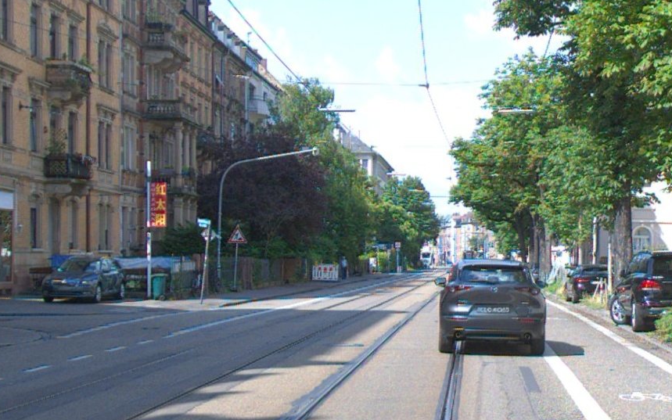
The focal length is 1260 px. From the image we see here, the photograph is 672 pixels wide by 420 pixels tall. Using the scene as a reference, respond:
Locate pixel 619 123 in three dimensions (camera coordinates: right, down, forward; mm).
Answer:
(8293, -2454, 36406)

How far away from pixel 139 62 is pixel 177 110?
2.99 meters

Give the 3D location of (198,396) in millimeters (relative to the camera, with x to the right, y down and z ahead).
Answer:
(-1540, 2010, 14567)

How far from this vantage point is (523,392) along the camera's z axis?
48.2ft

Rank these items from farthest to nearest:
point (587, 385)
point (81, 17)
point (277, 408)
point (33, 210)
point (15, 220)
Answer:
1. point (81, 17)
2. point (33, 210)
3. point (15, 220)
4. point (587, 385)
5. point (277, 408)

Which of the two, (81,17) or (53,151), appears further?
(81,17)

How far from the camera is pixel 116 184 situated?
6279 centimetres

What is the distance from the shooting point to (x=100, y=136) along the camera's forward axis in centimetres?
6090

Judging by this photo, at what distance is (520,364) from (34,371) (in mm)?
6859

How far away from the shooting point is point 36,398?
1441 centimetres

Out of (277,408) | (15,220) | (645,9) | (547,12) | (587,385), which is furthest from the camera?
(15,220)

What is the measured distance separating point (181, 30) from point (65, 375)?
201 ft

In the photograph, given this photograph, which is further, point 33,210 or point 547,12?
point 33,210

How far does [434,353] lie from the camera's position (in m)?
20.5

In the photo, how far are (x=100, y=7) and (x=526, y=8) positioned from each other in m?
31.2

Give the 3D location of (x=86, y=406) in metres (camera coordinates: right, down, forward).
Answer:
(-2.58, 1.96, 13.59)

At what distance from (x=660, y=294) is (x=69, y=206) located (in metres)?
34.6

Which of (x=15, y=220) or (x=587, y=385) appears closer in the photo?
(x=587, y=385)

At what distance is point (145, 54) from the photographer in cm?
6818

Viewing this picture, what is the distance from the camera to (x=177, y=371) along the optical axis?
17444 millimetres

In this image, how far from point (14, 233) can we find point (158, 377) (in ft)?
111

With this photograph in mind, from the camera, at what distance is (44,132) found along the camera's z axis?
53222mm

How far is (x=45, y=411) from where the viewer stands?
13.2 meters
